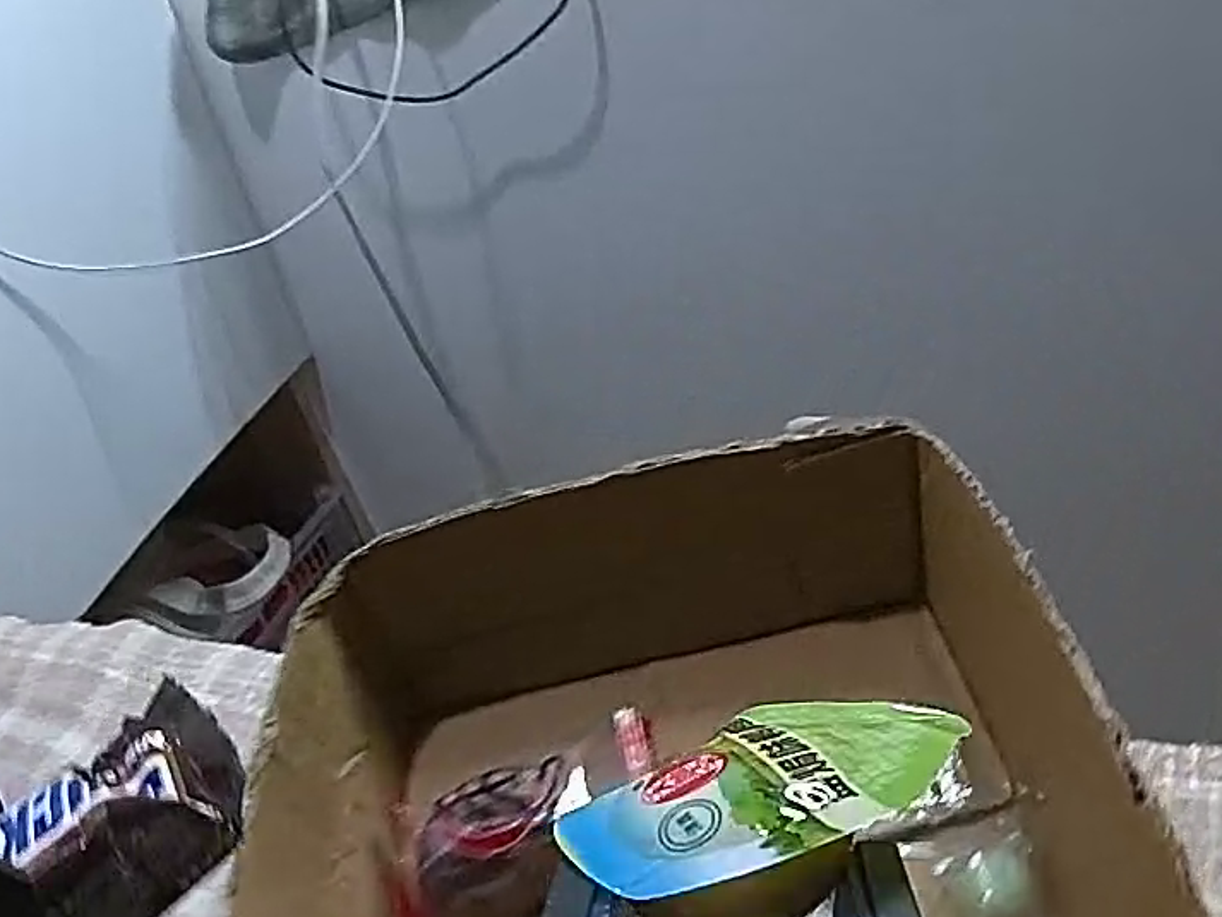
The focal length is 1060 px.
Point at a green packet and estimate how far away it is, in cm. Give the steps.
Location: (782, 784)
Endpoints: (570, 811), (926, 792)
Size in pixels = √((926 - 570)² + (811 - 792)²) = 357 px
Actual size ≈ 4.0 cm
Depth = focal length × actual size / size in pixels = 1060 × 4.0 / 357 = 11.9 cm
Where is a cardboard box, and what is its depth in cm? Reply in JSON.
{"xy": [820, 566], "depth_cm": 28.8}
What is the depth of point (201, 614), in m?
0.77
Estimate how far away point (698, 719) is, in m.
0.28
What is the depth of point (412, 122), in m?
0.61
